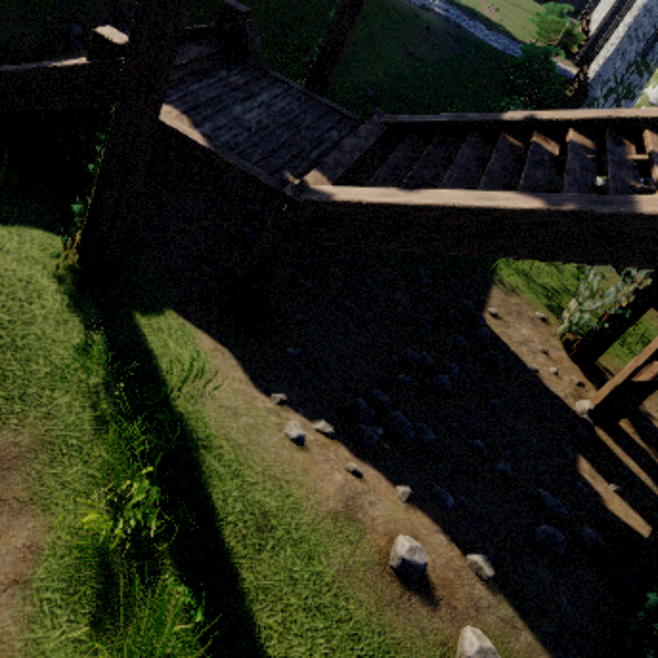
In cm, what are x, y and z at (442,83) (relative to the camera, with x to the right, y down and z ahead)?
(369, -822, 2020)

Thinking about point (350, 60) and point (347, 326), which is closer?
point (347, 326)

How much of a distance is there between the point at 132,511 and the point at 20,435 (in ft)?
3.59

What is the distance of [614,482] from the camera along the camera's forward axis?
913cm

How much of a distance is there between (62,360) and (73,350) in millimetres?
255

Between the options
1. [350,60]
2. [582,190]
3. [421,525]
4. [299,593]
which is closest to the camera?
[299,593]

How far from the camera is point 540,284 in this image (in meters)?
12.9

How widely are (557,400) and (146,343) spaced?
6.79 metres

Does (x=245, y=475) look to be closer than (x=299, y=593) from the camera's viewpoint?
No

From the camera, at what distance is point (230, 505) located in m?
4.88

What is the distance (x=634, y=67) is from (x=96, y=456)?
726 inches

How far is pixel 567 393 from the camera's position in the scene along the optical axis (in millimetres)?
10415

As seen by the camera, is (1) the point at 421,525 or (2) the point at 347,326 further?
(2) the point at 347,326

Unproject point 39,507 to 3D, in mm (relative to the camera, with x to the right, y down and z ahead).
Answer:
(-2147, 1301, 4451)

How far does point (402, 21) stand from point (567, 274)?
1337 cm

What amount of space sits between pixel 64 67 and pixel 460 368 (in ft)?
22.1

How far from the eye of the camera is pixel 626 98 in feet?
53.8

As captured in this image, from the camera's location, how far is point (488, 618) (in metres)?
5.53

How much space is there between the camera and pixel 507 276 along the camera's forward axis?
12.4 metres

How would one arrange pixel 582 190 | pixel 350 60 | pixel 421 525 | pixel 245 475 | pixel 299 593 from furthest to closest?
pixel 350 60, pixel 582 190, pixel 421 525, pixel 245 475, pixel 299 593

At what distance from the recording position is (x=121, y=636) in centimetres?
414

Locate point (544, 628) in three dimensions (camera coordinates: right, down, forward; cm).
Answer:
(169, 241, 586)

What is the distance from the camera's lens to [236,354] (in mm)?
6456
